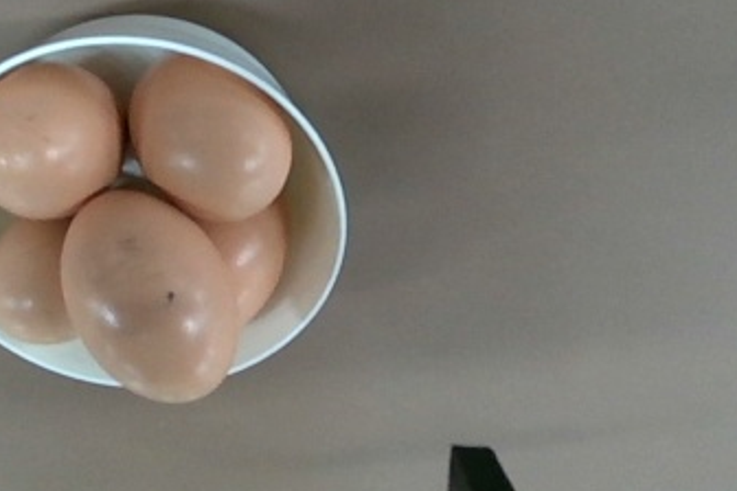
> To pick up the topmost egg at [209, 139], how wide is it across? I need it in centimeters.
Approximately 4.7 centimetres
